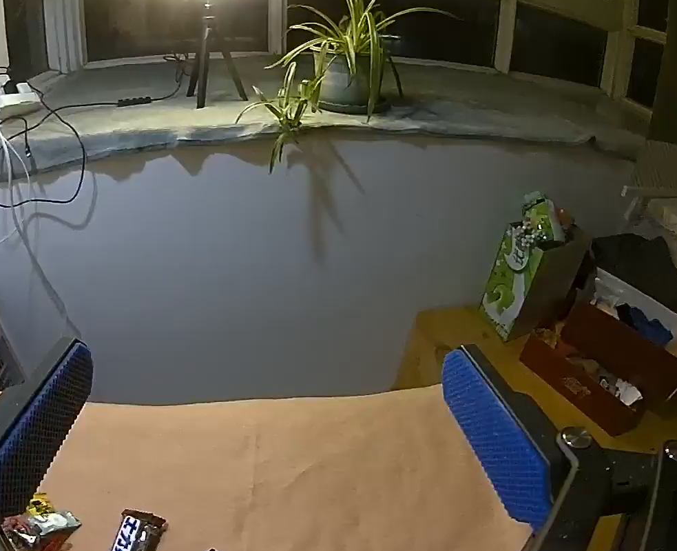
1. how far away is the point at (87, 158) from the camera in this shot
573 millimeters
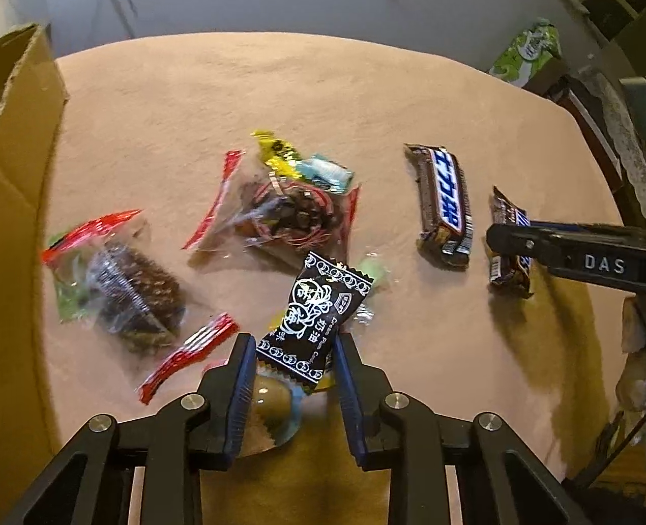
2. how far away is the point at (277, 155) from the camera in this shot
143 millimeters
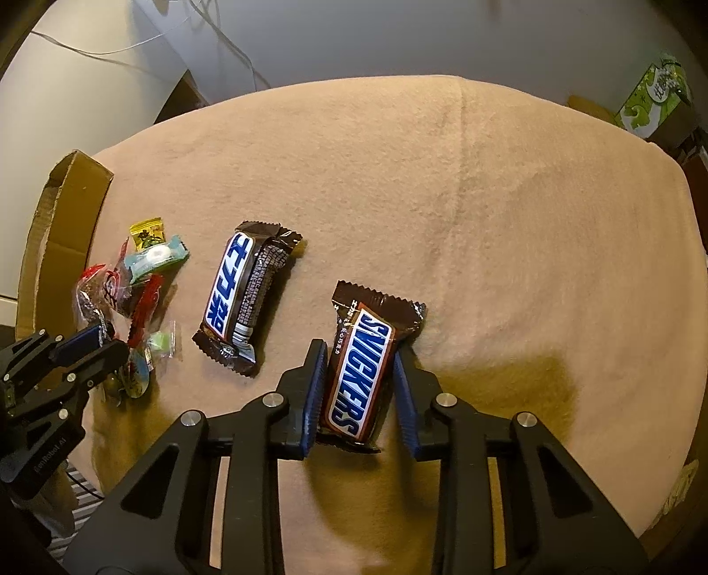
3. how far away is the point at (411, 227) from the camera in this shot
131 millimeters
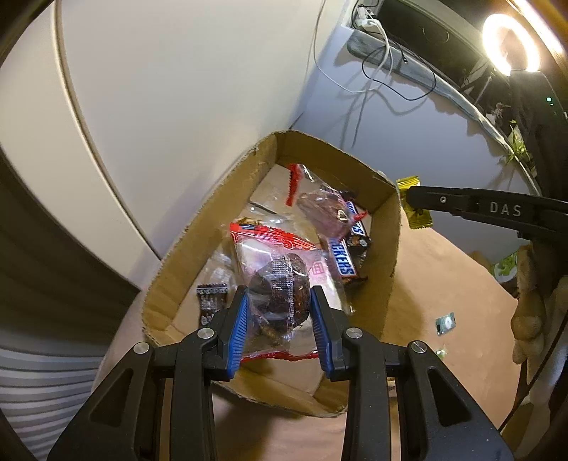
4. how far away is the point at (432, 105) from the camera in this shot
407 millimeters
